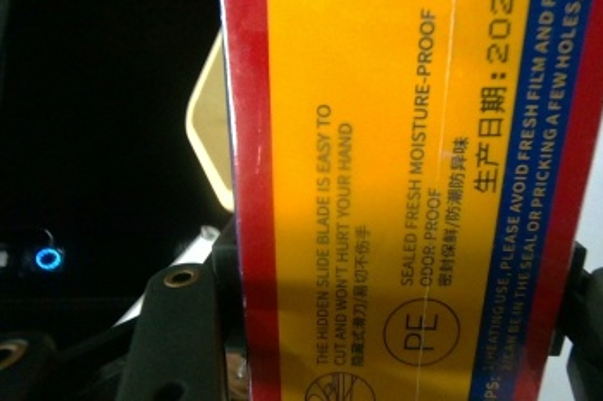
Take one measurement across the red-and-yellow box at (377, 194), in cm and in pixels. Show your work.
Real span ≈ 6.0 cm
Edge pixels: (236, 194), (583, 194)
Span in the image = 583 − 236 = 347 px
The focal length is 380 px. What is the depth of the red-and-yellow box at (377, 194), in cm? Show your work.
Depth = focal length × real span ÷ span in the image = 380 × 6.0 ÷ 347 = 6.6 cm
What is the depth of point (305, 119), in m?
0.061
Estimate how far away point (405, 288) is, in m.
0.070
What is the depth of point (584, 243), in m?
0.242
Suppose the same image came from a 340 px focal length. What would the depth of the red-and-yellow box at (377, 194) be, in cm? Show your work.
Depth = focal length × real span ÷ span in the image = 340 × 6.0 ÷ 347 = 5.9 cm
